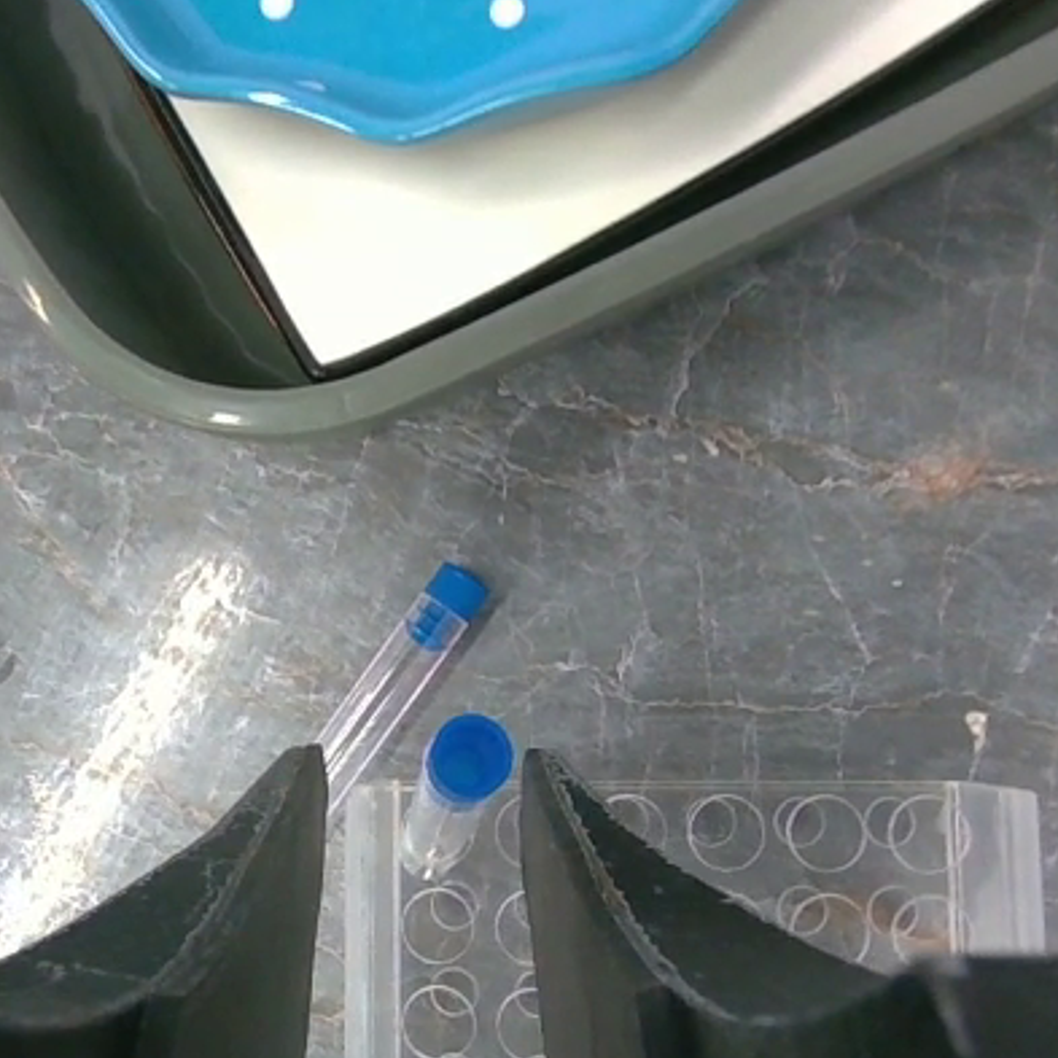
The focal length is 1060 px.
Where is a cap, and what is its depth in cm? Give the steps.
Location: (469, 763)
Opposite edges: (434, 792), (503, 724)
Size in pixels = √((503 − 434)² + (792 − 724)²) = 97 px
Physical size ≈ 1.5 cm
Depth = focal length × physical size ÷ size in pixels = 1060 × 1.5 ÷ 97 = 16.4 cm
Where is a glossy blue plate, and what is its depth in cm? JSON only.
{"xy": [391, 63], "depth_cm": 21.2}
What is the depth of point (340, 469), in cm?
25.5
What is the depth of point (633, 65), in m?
0.190
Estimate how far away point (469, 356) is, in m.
0.188
